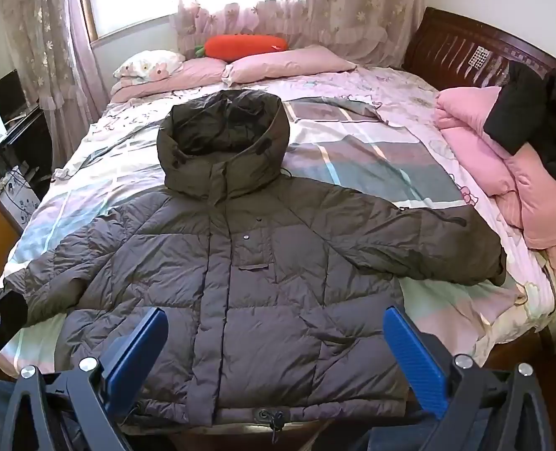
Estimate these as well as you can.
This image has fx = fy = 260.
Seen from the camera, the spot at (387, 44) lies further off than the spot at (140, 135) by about 49.3 centimeters.
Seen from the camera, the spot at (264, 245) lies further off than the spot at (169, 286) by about 6.6 centimeters.
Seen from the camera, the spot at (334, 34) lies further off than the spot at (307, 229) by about 78.5 centimeters.
